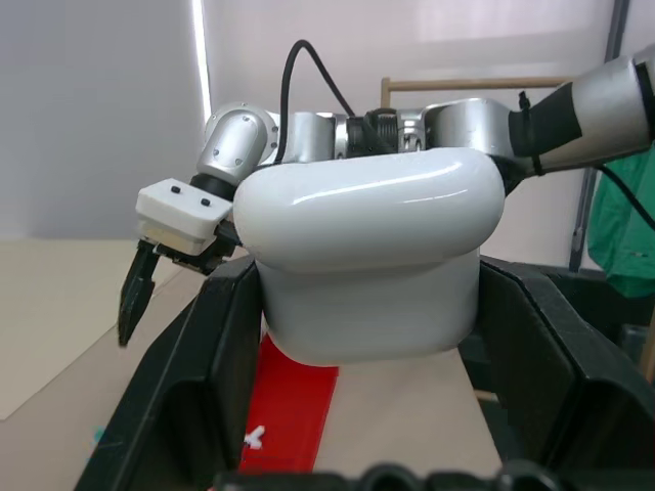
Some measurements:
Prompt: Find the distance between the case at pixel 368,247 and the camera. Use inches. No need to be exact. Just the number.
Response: 3

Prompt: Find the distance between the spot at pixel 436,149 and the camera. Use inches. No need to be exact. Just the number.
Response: 3

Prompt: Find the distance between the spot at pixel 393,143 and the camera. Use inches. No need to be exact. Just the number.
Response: 13

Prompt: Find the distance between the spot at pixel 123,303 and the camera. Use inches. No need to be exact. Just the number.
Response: 11

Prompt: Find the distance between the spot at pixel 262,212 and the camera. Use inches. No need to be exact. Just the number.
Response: 3

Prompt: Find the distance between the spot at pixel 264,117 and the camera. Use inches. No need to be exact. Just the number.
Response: 13

